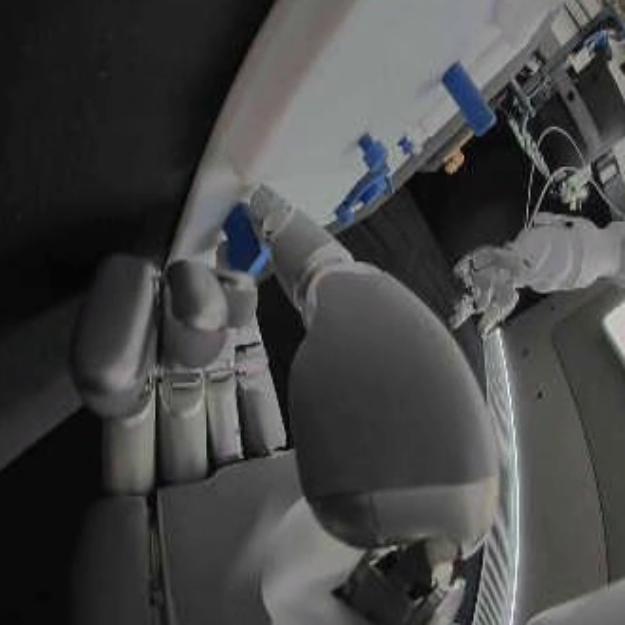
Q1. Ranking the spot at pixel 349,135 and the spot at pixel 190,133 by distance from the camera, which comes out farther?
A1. Of the spot at pixel 349,135 and the spot at pixel 190,133, the more distant from the viewpoint is the spot at pixel 349,135.

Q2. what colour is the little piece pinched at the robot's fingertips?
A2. blue

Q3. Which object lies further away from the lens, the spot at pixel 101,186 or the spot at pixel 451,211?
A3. When the spot at pixel 101,186 and the spot at pixel 451,211 are compared by camera distance, the farther is the spot at pixel 451,211.

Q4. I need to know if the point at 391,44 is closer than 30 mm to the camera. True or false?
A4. false

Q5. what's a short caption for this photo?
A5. robot hand reaching over a table

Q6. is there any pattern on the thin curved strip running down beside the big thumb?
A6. yes, it has fine ridged lines across it near the bottom.

